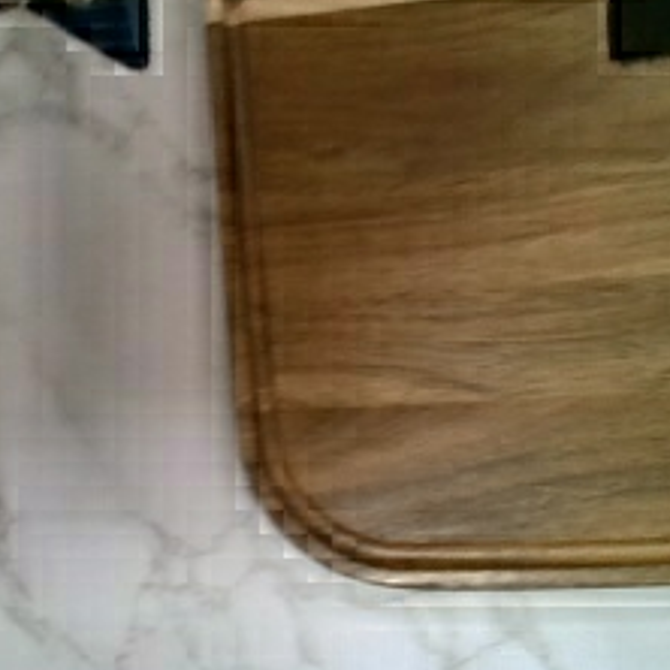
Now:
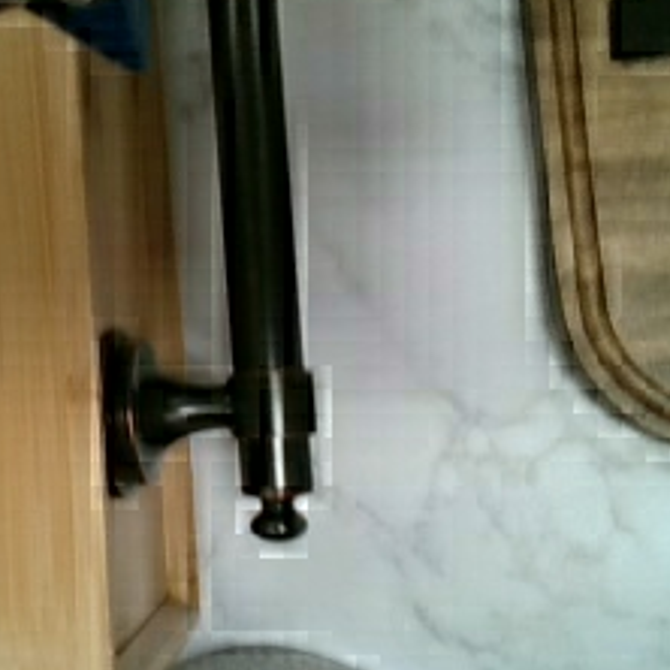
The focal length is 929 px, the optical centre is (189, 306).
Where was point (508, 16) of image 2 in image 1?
[207, 170]
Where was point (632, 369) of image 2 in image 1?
[303, 500]
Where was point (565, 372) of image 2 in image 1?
[256, 502]
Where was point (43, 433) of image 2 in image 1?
out of view
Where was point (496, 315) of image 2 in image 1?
[194, 447]
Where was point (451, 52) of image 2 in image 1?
[159, 203]
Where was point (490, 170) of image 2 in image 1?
[191, 310]
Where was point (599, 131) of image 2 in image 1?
[275, 275]
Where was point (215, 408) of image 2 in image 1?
out of view
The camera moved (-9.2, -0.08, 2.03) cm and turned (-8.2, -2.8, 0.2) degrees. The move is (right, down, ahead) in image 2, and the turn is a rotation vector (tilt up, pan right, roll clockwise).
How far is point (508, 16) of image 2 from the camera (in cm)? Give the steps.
Same point in image 1: (207, 170)
Lens distortion: small
Corrected for the turn = (207, 170) rotated by (8.2, 2.8, -0.2) degrees = (253, 30)
Shift in x = 253 - 508 = -255 px
Pixels from centre = 253 - 189 = 64 px
Depth = (focal length × move right - pixels from centre × move ahead) / shift = (929 × (-9.2) - 64 × 2.03) / (-255) = (-8546.8 - 129.92) / (-255) = -8676.72 / (-255) = 34.0 cm
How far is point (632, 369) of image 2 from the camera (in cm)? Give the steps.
Same point in image 1: (303, 500)
Lens distortion: small
Corrected for the turn = (303, 500) rotated by (8.2, 2.8, -0.2) degrees = (347, 365)
Shift in x = 347 - 632 = -285 px
Pixels from centre = 347 - 189 = 158 px
Depth = (focal length × move right - pixels from centre × move ahead) / shift = (929 × (-9.2) - 158 × 2.03) / (-285) = (-8546.8 - 320.74) / (-285) = -8867.54 / (-285) = 31.1 cm
